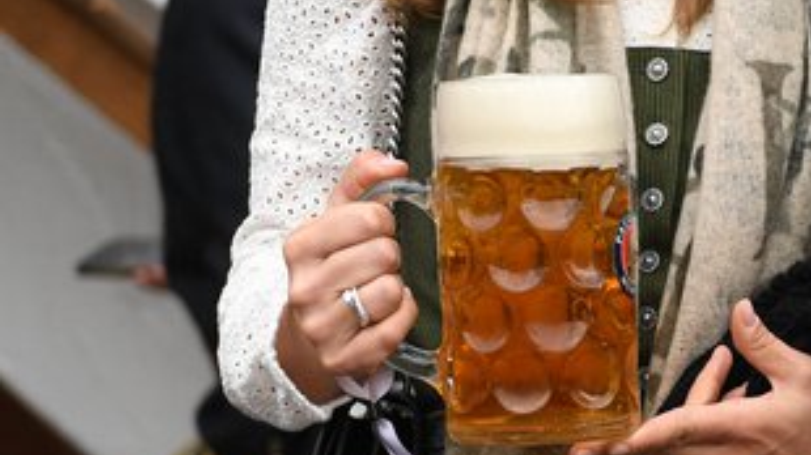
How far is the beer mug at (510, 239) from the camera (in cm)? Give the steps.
Edge pixels: (510, 74), (510, 448)
Physical span ~ 24.7 cm
Span in the image = 448 - 74 = 374 px
Focal length ~ 3200 px
Distance = focal length * physical span / span in the image = 3200 * 24.7 / 374 = 211.3 cm
